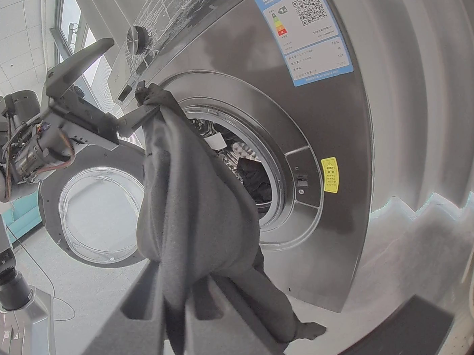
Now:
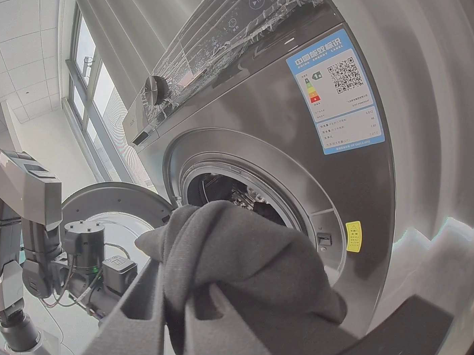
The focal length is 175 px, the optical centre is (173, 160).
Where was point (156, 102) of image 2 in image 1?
[137, 51]
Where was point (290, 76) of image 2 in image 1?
[258, 12]
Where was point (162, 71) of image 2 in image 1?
[142, 21]
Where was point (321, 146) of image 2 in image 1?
[291, 78]
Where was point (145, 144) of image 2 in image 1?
[129, 98]
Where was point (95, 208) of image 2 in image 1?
[82, 165]
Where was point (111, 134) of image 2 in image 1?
[100, 102]
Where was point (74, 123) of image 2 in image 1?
hidden
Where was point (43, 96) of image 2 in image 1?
[28, 68]
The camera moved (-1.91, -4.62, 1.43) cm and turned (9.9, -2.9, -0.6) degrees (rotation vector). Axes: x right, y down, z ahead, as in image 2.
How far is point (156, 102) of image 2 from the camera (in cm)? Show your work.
Match in image 1: (137, 51)
Lens distortion: too large to triangulate
Depth ~ 32.1 cm
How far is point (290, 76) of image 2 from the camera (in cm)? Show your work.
Match in image 1: (258, 12)
Lens distortion: too large to triangulate
Depth ~ 14.8 cm
